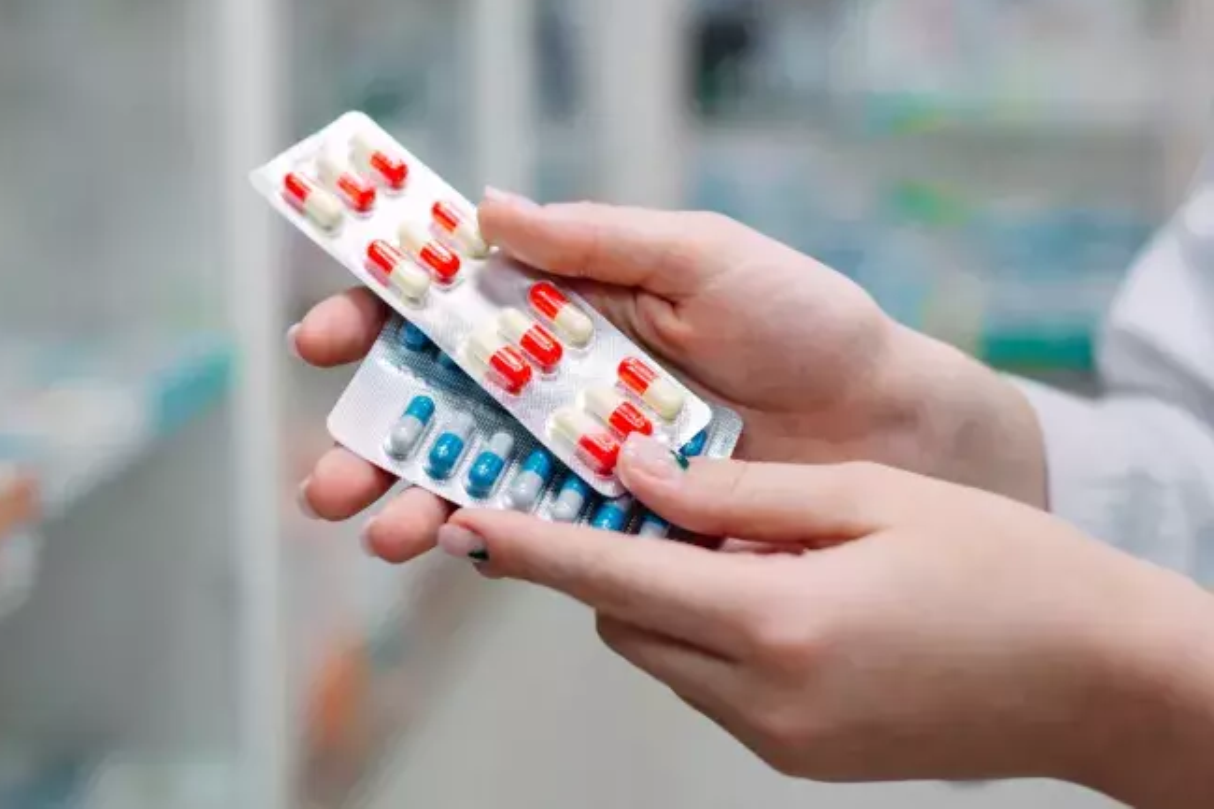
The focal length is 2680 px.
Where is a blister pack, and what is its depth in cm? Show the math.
Pixel: (480, 298)
Opposite edges: (294, 148), (682, 443)
Span in pixels = √((682 - 294)² + (443 - 148)²) = 487 px
True span ≈ 10.8 cm
Distance = focal length × true span / span in pixels = 2680 × 10.8 / 487 = 59.4 cm
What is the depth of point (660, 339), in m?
0.614
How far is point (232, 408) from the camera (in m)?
0.819
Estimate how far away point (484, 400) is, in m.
0.597
